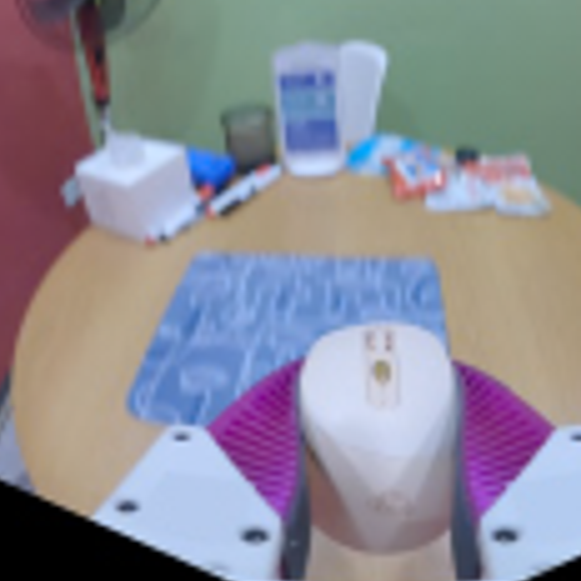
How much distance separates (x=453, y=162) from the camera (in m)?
0.678

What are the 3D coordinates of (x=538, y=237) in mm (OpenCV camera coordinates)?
(325, -61, 512)

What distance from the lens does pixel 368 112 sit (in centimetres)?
93.1

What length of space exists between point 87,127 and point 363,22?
3.928ft

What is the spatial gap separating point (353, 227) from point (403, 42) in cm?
96.6

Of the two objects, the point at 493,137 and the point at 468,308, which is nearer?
the point at 468,308

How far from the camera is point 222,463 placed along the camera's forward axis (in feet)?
0.334

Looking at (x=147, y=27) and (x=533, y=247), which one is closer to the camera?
(x=533, y=247)

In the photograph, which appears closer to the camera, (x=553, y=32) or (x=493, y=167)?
(x=493, y=167)

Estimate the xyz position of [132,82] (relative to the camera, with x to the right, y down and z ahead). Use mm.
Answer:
(-627, -731, 1437)

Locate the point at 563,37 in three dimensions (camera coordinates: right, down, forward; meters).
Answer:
(0.871, -0.803, 1.044)

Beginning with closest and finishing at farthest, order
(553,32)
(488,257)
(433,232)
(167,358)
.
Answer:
1. (167,358)
2. (488,257)
3. (433,232)
4. (553,32)

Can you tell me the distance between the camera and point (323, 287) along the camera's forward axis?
489mm

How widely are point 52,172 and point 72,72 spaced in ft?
1.306

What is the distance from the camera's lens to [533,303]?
432mm

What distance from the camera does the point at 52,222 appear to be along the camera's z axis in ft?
4.970

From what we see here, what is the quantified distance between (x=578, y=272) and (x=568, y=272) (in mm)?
13

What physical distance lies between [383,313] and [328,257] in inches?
4.37

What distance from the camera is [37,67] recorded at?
121.5cm

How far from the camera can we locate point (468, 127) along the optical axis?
1.350m

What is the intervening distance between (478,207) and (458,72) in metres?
0.912

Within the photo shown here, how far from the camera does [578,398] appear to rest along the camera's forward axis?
0.333 meters

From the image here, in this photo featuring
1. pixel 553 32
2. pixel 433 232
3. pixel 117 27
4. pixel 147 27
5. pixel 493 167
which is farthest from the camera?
pixel 147 27
